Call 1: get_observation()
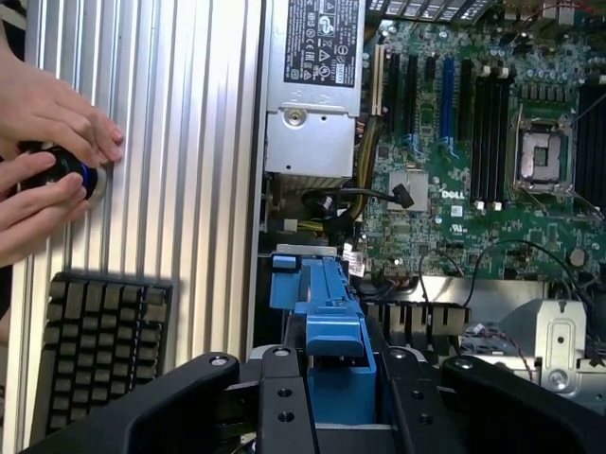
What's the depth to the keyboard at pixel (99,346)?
Roughly 388 mm
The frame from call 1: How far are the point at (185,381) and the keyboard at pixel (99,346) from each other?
Roughly 353 mm
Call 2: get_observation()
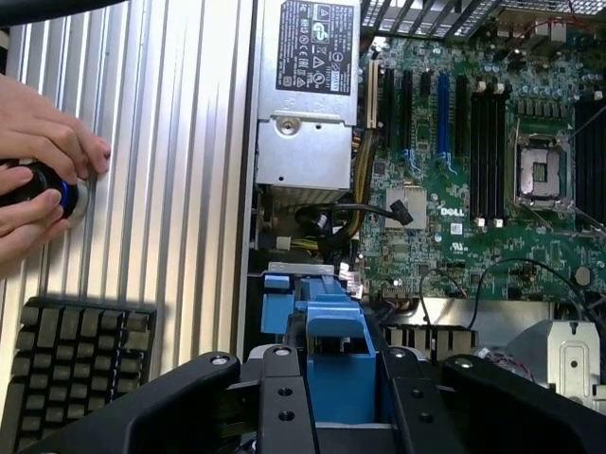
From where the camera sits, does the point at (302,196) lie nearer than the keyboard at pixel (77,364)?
Yes
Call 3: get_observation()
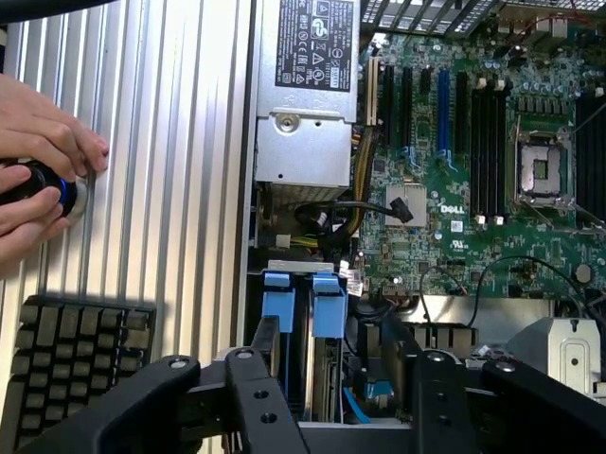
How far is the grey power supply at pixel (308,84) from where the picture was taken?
Roughly 247 mm
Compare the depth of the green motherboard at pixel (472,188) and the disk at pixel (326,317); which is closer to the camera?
The disk
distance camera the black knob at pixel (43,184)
Roughly 340 mm
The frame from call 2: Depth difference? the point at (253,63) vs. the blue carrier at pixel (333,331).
Roughly 128 mm
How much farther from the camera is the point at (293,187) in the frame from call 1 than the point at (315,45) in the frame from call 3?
94 mm
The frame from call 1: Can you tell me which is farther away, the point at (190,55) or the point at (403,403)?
The point at (190,55)
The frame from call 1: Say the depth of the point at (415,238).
Roughly 420 mm
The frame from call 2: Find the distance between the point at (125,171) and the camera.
Roughly 403 mm
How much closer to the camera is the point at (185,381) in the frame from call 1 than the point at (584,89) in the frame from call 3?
326 mm
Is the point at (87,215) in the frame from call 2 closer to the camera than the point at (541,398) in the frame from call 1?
No
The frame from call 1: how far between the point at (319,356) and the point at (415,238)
Roughly 324 mm
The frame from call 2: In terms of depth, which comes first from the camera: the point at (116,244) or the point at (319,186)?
The point at (319,186)
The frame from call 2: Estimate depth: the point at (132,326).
Roughly 363 mm
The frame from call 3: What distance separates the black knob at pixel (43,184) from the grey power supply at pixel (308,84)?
Roughly 267 mm
